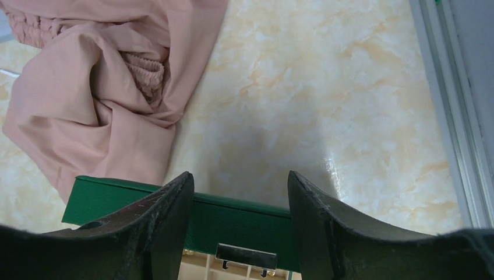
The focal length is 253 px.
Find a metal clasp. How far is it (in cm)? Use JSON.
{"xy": [246, 255], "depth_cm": 13.1}
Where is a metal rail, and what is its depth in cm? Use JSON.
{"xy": [451, 110], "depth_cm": 32.5}
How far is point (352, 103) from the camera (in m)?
0.34
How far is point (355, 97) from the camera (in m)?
0.34
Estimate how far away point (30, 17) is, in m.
0.32
